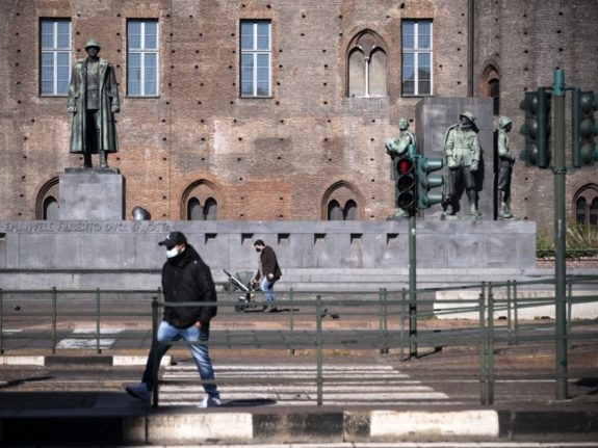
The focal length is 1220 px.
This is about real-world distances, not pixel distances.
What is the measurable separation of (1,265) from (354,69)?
60.9 feet

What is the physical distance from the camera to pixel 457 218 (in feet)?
97.1

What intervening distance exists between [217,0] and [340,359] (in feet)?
87.3

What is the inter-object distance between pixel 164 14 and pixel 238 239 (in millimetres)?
16038

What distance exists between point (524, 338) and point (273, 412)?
9.79 ft

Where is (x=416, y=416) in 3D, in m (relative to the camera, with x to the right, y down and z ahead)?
(1.02, 1.68, 10.61)

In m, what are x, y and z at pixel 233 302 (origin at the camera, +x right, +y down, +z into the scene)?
(-0.62, 0.75, 11.55)

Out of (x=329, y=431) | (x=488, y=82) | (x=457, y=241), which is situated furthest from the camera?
(x=488, y=82)

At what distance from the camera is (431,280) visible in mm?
27424

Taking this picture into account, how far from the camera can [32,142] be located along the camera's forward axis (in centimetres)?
4112

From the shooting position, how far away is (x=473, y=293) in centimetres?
2354

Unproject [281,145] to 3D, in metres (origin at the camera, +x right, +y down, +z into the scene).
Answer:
(-0.60, -2.69, 41.46)

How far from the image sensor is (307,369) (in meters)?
15.6

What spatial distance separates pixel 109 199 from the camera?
90.4ft

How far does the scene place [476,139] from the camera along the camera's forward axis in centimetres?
3000

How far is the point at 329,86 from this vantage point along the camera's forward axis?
137ft

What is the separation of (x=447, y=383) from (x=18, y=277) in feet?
50.3

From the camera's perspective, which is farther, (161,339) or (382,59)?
(382,59)

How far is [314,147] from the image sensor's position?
136ft

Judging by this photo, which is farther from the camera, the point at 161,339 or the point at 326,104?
the point at 326,104

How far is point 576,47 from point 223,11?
1197 cm

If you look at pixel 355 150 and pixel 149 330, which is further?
pixel 355 150

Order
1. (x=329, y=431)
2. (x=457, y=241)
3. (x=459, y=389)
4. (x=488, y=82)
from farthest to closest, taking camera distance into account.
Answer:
(x=488, y=82), (x=457, y=241), (x=459, y=389), (x=329, y=431)
